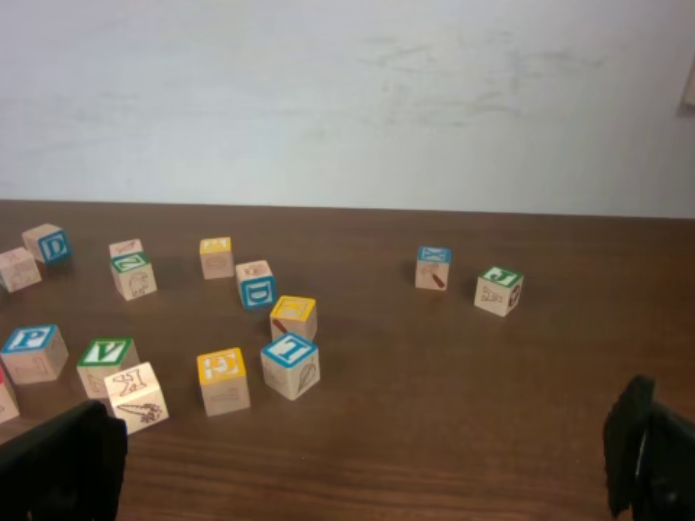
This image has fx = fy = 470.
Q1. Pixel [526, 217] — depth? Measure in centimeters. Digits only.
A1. 60.4

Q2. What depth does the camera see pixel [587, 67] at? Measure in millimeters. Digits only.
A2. 533

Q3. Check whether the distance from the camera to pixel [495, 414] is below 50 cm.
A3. Yes.

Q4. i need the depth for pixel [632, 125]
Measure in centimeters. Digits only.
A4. 55.7

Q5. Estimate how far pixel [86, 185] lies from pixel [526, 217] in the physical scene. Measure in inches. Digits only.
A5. 23.9

